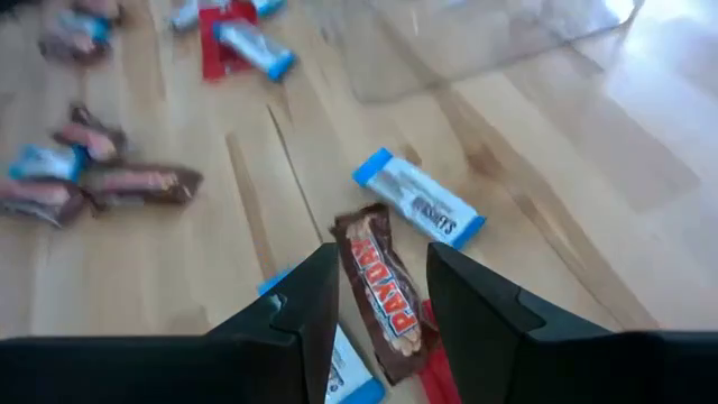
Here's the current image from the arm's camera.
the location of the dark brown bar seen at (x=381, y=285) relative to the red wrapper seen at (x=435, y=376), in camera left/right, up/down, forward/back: 2.7 cm left, 4.4 cm up and 1.9 cm forward
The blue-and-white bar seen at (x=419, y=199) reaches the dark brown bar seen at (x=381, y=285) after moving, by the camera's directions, 2.5 cm left, 5.0 cm down and 2.0 cm back.
